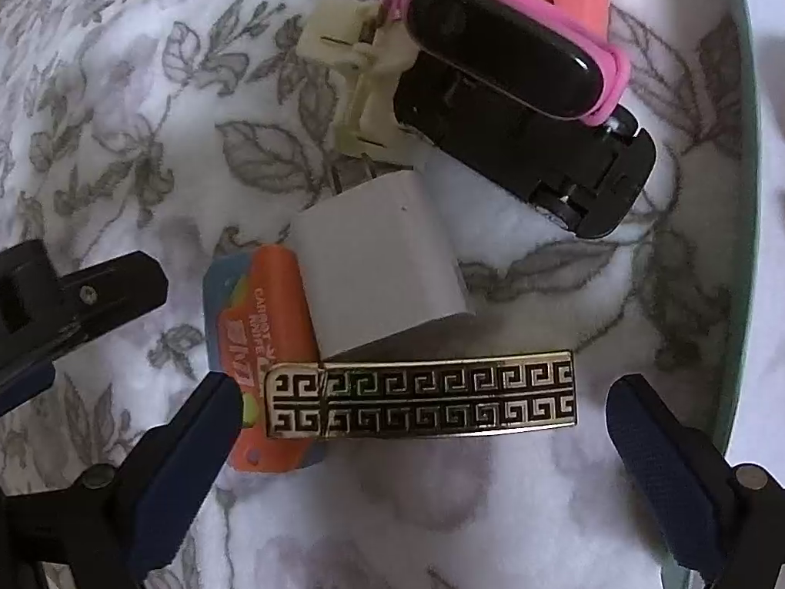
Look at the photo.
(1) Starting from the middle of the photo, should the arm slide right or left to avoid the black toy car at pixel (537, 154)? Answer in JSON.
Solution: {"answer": "left"}
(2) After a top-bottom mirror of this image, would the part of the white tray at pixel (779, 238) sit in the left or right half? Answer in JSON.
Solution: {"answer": "right"}
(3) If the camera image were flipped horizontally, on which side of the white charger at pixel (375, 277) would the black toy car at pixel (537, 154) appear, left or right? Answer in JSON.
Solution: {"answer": "left"}
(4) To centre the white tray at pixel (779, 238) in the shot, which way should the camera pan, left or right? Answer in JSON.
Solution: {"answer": "right"}
